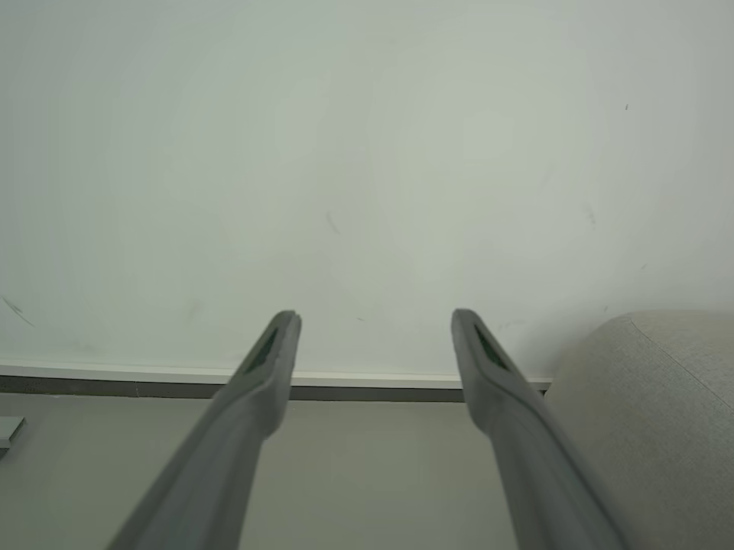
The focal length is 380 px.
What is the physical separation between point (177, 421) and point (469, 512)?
48.2 centimetres

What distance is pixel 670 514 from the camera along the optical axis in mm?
424

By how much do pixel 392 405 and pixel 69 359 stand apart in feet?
1.81

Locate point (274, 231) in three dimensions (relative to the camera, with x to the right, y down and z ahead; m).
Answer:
(-0.133, -0.062, 0.533)

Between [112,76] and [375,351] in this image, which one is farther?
[375,351]

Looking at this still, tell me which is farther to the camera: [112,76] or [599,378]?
[599,378]

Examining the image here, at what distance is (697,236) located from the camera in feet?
2.21

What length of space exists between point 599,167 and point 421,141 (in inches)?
11.45

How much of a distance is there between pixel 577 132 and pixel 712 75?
22.3cm

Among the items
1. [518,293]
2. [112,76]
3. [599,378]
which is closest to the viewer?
[112,76]

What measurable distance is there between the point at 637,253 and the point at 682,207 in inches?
4.08

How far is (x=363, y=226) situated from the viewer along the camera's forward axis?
55.3cm

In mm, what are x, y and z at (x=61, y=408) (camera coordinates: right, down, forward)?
(-487, 213, 579)

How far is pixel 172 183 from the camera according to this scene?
477mm

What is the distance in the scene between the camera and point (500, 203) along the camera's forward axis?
1.876 feet

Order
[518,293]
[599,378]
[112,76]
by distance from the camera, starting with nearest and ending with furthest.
[112,76] → [599,378] → [518,293]

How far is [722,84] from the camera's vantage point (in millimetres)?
532

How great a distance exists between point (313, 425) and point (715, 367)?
0.58 m

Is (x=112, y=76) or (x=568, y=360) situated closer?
(x=112, y=76)

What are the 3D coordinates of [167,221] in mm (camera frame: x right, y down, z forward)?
(-271, -72, 499)

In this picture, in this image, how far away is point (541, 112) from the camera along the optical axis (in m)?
0.51

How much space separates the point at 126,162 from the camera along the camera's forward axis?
0.45m

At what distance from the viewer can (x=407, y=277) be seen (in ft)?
2.01
